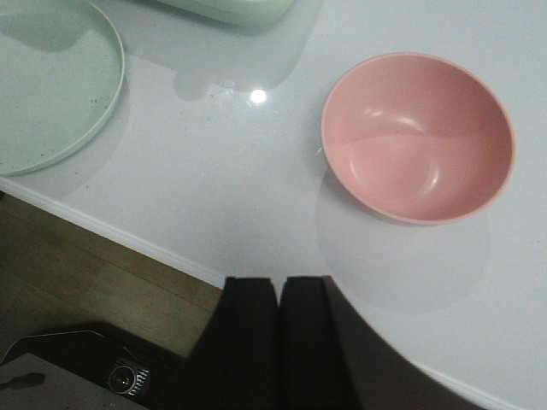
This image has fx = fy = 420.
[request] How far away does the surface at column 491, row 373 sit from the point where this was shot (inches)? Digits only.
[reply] 11.6
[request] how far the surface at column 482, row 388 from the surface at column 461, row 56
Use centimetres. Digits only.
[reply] 28.0
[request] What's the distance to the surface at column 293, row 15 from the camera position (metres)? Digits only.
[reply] 0.403
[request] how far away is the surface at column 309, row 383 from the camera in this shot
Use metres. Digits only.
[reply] 0.075
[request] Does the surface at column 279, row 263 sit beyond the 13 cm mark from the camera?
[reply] yes
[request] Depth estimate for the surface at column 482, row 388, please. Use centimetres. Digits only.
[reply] 29.2
